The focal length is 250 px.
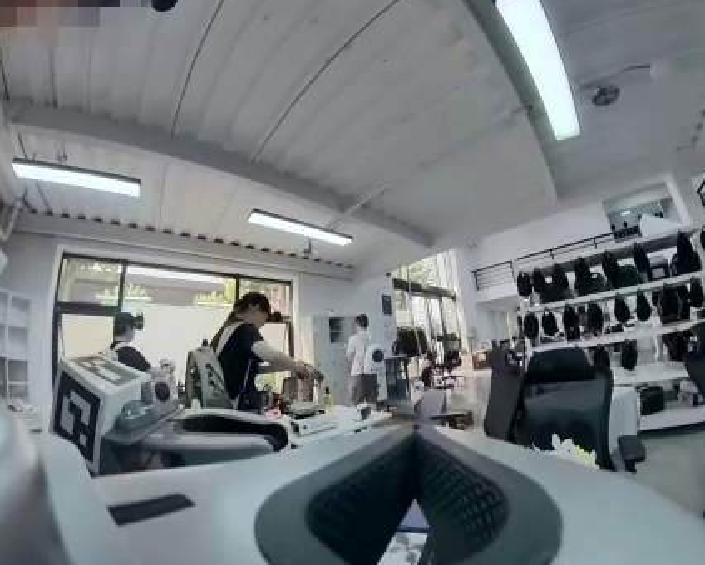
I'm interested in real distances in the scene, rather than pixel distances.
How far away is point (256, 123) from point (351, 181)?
3.478 ft

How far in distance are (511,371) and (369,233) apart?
285.0 cm

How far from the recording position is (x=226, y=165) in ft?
6.891

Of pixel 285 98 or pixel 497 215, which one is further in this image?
pixel 497 215

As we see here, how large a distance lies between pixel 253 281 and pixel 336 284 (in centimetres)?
147.4

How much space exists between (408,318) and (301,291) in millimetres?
2071

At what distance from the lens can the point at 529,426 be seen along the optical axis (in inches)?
37.15

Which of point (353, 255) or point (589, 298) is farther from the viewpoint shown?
point (353, 255)

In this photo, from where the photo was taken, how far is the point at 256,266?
167.66 inches

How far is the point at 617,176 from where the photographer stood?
173.3 cm

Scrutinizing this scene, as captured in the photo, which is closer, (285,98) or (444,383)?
(285,98)

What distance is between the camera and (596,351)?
1.461 metres

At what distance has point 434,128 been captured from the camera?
182.9 centimetres

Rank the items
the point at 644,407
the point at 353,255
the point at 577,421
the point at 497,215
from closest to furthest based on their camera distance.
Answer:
1. the point at 577,421
2. the point at 644,407
3. the point at 497,215
4. the point at 353,255

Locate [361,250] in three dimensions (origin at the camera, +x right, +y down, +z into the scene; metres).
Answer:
(0.144, -0.544, 4.251)

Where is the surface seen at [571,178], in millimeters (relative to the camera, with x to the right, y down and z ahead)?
(2396, -1290, 2082)

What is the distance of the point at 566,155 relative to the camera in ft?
5.887

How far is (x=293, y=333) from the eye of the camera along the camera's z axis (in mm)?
4430

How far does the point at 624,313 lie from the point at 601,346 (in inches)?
14.46

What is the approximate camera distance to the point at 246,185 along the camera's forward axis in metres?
2.268

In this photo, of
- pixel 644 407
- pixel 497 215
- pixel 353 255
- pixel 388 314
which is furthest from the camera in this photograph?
pixel 388 314

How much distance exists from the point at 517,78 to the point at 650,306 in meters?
2.156

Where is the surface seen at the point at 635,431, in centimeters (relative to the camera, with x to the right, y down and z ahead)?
(185.7, 101.4, 82.2)
